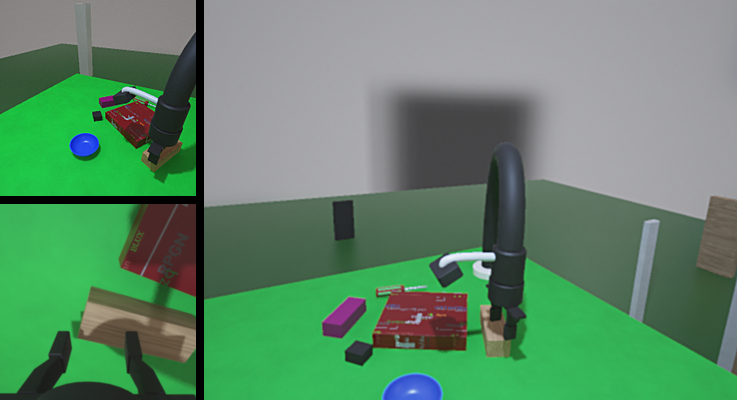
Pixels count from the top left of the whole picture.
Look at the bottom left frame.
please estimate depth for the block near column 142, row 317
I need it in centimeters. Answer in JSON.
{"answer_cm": 14.9}

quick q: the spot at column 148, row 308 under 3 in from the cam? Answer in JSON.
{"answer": false}

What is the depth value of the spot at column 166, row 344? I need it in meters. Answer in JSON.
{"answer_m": 0.163}

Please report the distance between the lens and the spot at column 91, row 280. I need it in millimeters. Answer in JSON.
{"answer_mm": 173}

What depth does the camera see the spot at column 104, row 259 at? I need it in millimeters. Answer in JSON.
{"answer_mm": 162}

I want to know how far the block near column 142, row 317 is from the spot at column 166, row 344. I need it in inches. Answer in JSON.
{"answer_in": 1.7}

